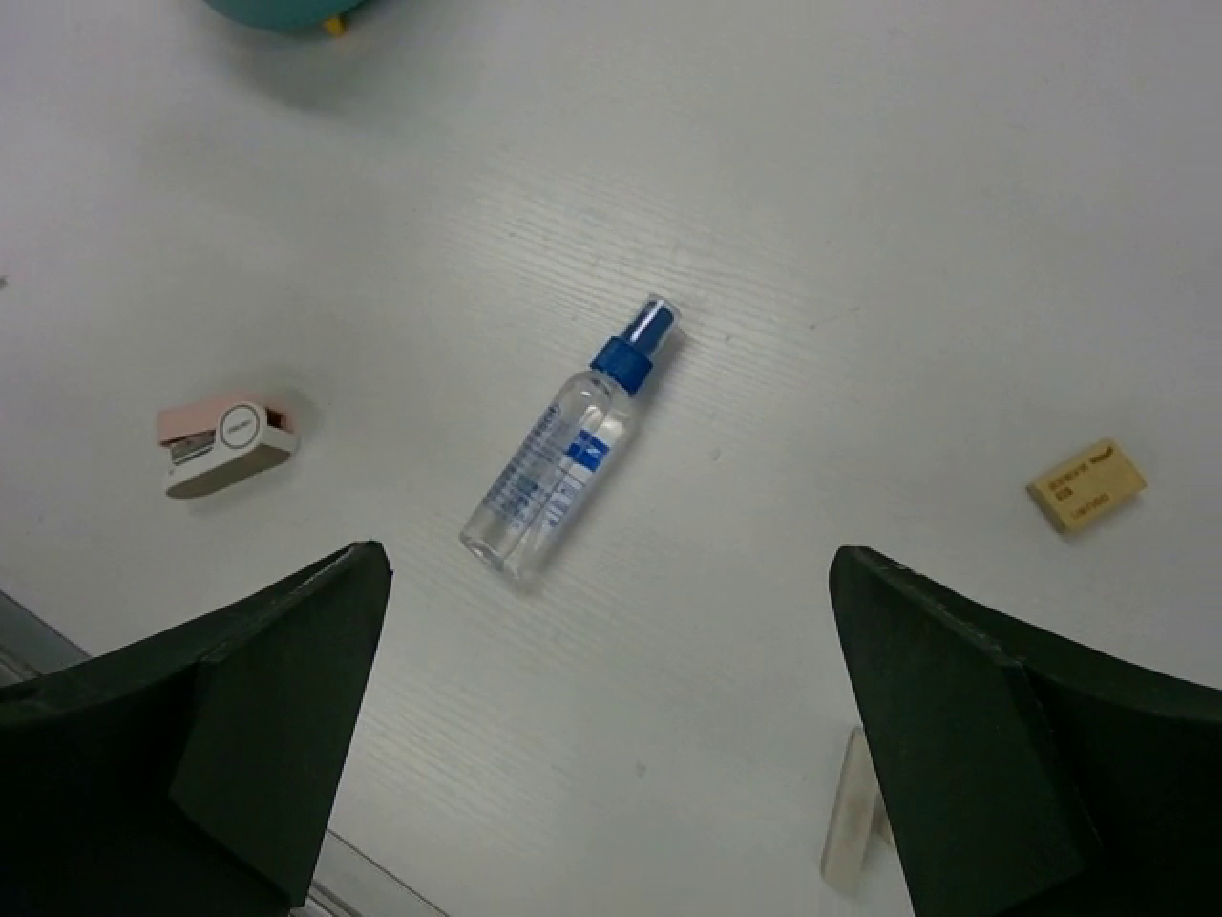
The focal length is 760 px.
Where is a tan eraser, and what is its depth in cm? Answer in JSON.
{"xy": [1091, 486], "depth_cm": 27.4}
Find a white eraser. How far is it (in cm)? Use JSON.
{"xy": [856, 812], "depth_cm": 27.5}
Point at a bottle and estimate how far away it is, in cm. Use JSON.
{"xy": [562, 457], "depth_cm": 31.1}
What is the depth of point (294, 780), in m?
0.109
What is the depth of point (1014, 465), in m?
0.290
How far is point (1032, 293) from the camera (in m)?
0.299
